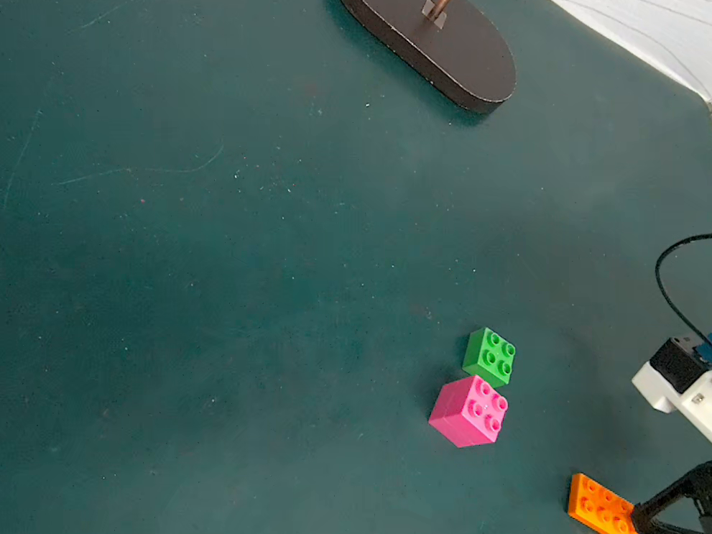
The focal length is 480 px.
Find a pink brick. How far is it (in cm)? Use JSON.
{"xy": [471, 411], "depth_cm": 31.6}
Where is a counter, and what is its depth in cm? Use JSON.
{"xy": [119, 264], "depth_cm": 27.7}
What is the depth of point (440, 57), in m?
0.451
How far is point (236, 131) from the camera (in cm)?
34.1
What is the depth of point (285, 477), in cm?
28.4
